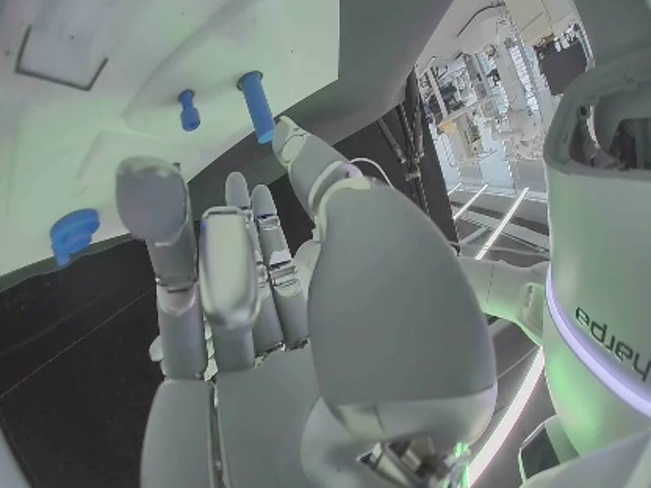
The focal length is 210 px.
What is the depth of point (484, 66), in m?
2.34
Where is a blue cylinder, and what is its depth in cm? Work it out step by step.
Location: (260, 111)
Opposite edges: (248, 74), (266, 142)
Span in pixels = sqrt((266 - 248)^2 + (142 - 74)^2) = 70 px
True span: about 4.6 cm
Depth = focal length * true span / span in pixels = 210 * 4.6 / 70 = 13.8 cm
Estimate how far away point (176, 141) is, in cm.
15.7
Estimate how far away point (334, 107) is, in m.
0.33
